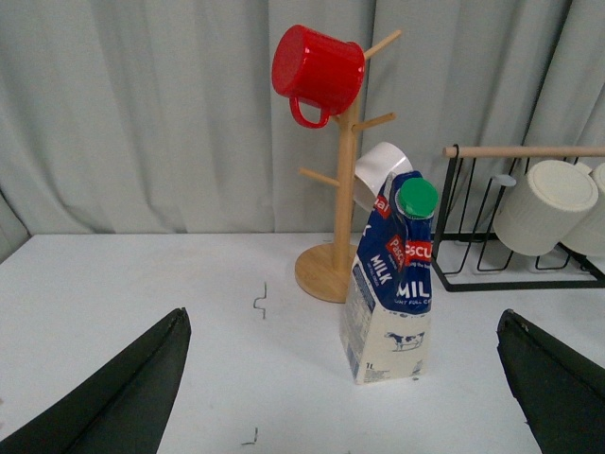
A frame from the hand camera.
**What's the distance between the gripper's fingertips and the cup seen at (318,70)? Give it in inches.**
About 11.6 inches straight-line.

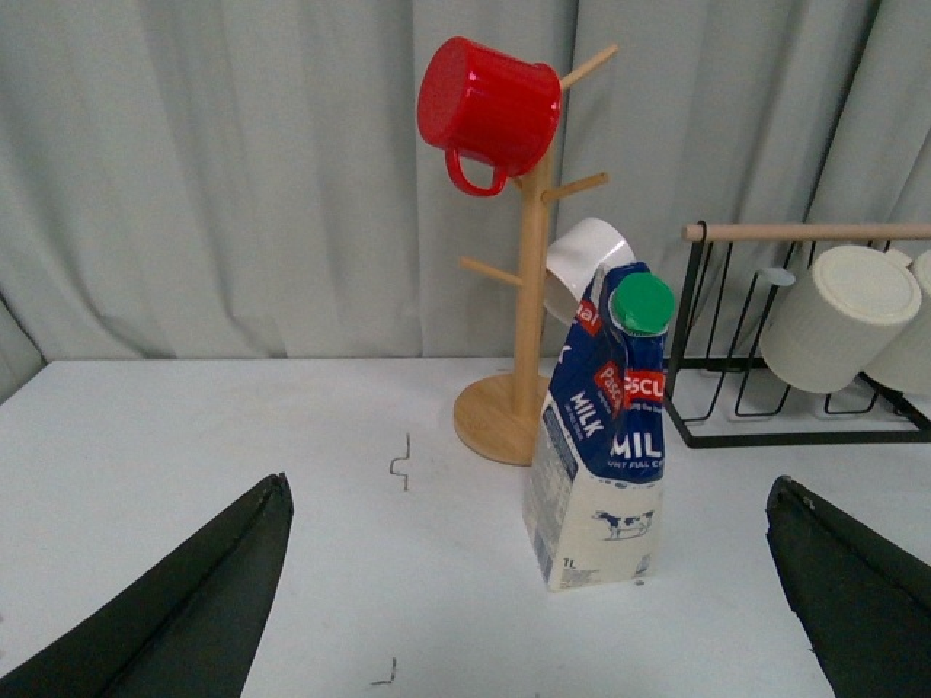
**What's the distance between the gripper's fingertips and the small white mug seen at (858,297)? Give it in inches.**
About 16.0 inches straight-line.

